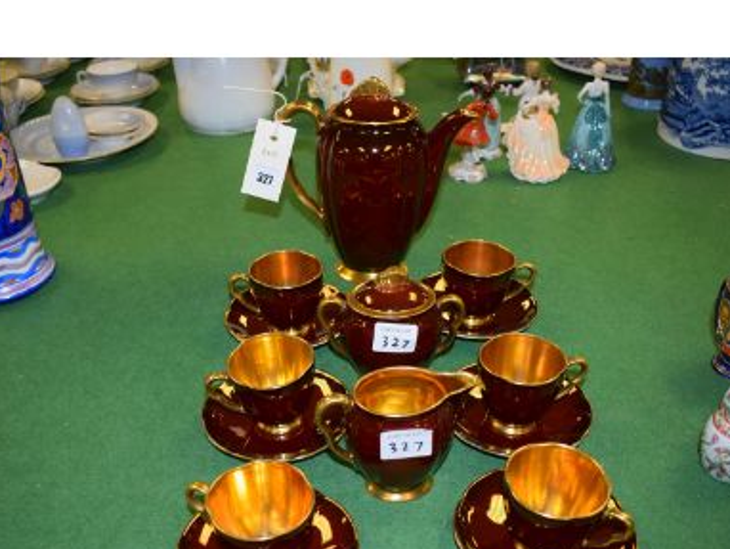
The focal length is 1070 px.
I want to know how far the maroon coffee cup at (524,379) is from the camera. Answer in feet. Use a full sentence.
The maroon coffee cup at (524,379) appears at a camera distance of 2.8 feet.
I want to know how far the coffee pot is from the camera. Answer in feet. Use a full sentence.
The coffee pot appears at a camera distance of 3.0 feet.
I want to know how far the point at (633,127) is from the camera. Answer in feet. Use a full sentence.
The point at (633,127) appears at a camera distance of 4.6 feet.
I want to know how far the point at (289,228) is from the camera. Answer in feet. Use a full sentence.
The point at (289,228) appears at a camera distance of 3.8 feet.
I want to know how far the white plate at (96,119) is from the camera. Answer in feet. Use a full sentence.
The white plate at (96,119) appears at a camera distance of 4.7 feet.
